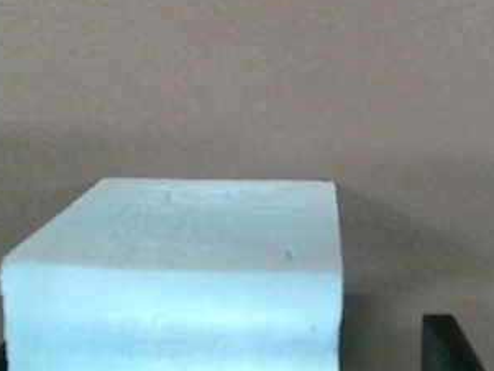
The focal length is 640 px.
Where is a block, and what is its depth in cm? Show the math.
Pixel: (173, 309)
Edges: (7, 342), (337, 342)
Span in the image = 337 - 7 = 330 px
True span ≈ 5.7 cm
Distance = focal length * true span / span in the image = 640 * 5.7 / 330 = 11.1 cm
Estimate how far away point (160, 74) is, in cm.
15.9
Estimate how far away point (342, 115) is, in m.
0.16
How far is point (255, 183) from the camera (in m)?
0.16
